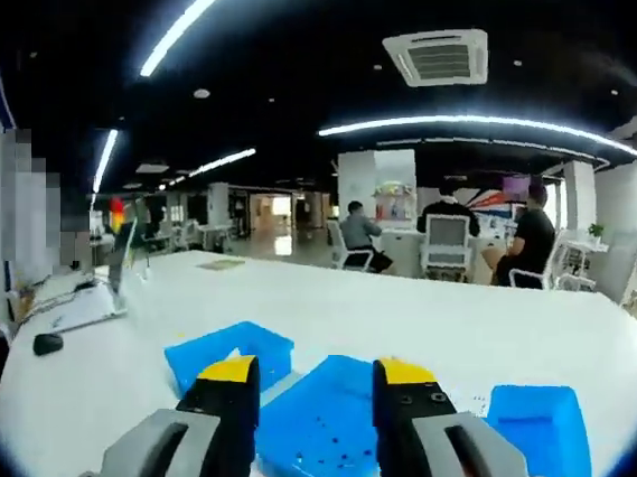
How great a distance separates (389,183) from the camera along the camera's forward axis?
12.404 ft

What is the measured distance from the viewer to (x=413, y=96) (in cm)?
257.7

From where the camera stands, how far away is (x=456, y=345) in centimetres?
35.2

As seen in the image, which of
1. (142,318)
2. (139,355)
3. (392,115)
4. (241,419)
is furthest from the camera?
(392,115)

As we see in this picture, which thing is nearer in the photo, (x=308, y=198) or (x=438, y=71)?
(x=438, y=71)

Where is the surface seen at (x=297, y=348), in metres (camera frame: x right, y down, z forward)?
(-0.038, 0.198, 0.392)

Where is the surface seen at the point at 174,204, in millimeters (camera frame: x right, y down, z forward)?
(-3396, -843, 4815)

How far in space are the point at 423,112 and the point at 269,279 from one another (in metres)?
3.458

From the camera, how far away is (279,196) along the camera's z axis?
4710 millimetres

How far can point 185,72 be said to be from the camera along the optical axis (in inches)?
74.10

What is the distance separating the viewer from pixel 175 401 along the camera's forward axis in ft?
0.728

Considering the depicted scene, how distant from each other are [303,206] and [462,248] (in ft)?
10.709

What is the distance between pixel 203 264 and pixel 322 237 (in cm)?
352.1

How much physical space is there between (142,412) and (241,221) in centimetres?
491.2

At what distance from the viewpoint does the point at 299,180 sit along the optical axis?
187.85 inches

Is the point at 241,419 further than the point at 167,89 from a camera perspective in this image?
No

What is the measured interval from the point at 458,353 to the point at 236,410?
40.8cm

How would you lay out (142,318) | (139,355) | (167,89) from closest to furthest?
(139,355), (142,318), (167,89)

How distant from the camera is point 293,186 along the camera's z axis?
470.8cm

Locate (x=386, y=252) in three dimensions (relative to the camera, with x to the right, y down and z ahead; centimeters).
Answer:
(88.2, 17.6, 297.3)

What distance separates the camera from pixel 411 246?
2869 millimetres

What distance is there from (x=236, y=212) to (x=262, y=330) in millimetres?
4822

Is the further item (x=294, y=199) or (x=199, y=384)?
(x=294, y=199)
